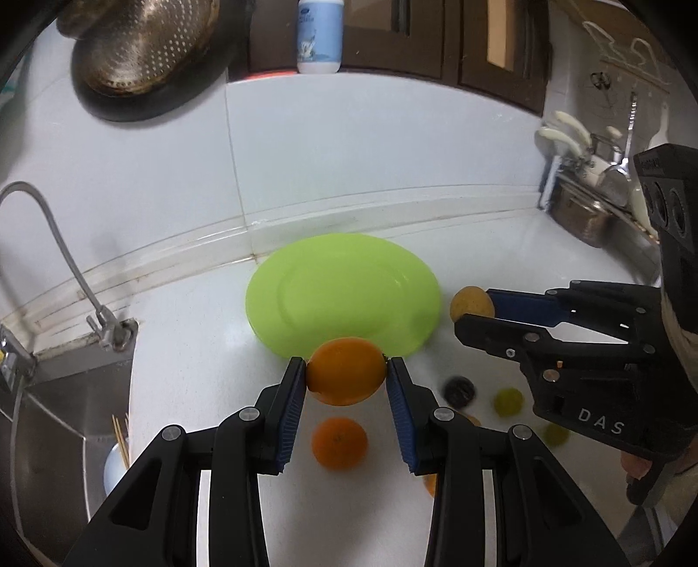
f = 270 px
As for point (358,462) and point (501,231), the farther away is point (501,231).
Weighing point (570,364) against point (133,300) for camera distance, the nearer is point (570,364).
The distance between the lens and point (403,106) is 12.1 in.
Between point (403,106) and point (457,344), the distance is 12.9 in.
The depth at point (535,420) is 7.5 in.
Measured from the camera, point (457,344) is 10.3 in away.
